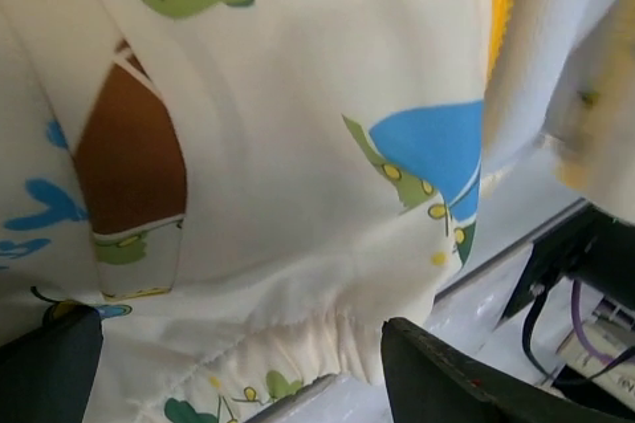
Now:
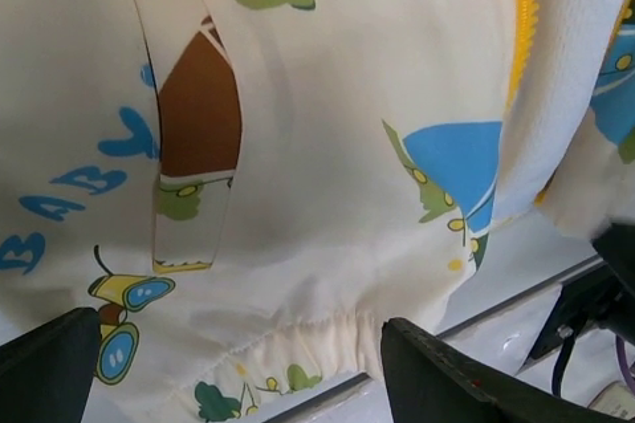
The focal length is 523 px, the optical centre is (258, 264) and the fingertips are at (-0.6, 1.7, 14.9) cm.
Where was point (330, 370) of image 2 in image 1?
[311, 373]
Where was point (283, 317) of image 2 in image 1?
[255, 321]
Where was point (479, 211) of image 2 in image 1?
[463, 199]
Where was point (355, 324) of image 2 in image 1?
[335, 323]
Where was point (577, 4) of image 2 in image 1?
out of view
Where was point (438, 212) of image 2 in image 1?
[416, 203]
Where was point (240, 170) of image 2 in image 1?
[191, 208]
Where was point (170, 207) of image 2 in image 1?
[111, 256]
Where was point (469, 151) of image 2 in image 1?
[447, 137]
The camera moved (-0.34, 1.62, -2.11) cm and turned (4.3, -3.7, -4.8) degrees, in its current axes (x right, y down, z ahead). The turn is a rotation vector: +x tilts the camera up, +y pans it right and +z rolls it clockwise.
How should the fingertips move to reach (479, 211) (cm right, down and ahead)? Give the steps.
Match in image 1: (463, 199)
Lens distortion: small
Corrected for the turn = (463, 199) rotated by (-4.3, 3.7, 4.8) degrees = (505, 256)
Disparity in y = 256 - 211 = 45 px
Pixels from centre = 256 - 264 = -8 px
Depth = (focal length * move down - pixels from centre * move ahead) / disparity = (523 * 1.62 - (-8) * (-2.11)) / 45 = (847.26 - 16.88) / 45 = 830.38 / 45 = 18.5 cm
Right of the camera = (x - centre x) * depth / focal length = (479 - 258) * 18.5 / 523 = 7.8 cm
Down from the camera = (y - centre y) * depth / focal length = (211 - 264) * 18.5 / 523 = -1.9 cm
From the fingertips = (right, down, depth) - fingertips = (7.8, -1.9, 18.5) - (-0.6, 1.7, 14.9) = (8.4, -3.6, 3.6) cm
Would the fingertips close on that exact spot? no
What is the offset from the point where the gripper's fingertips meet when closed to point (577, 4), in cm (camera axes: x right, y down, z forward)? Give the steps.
Match in image 1: out of view, so can't triangulate
Depth: about 14.6 cm
Right of the camera: about 9.0 cm
Down from the camera: about -7.4 cm
From the fingertips = (right, down, depth) - fingertips = (9.0, -7.4, 14.6) - (-0.6, 1.7, 14.9) = (9.6, -9.1, -0.3) cm
Would the fingertips close on that exact spot? no
